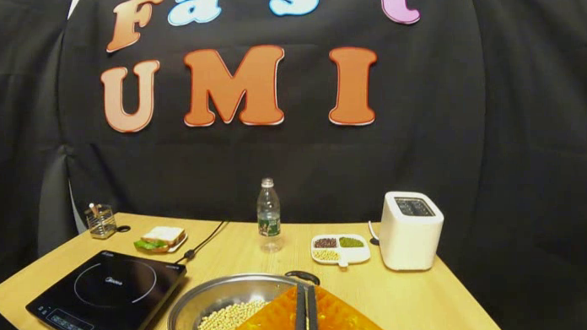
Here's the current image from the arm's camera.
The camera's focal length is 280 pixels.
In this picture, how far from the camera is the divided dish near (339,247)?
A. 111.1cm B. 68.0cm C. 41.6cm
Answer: B.
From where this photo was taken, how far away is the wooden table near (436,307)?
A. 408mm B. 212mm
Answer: A.
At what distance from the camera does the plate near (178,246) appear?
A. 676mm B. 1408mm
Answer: A.
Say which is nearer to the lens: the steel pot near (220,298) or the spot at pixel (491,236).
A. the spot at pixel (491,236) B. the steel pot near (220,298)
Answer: B.
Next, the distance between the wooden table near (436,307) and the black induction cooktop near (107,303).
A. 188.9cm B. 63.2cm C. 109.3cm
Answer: B.
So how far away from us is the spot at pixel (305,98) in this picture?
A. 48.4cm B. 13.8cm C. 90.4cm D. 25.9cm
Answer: C.
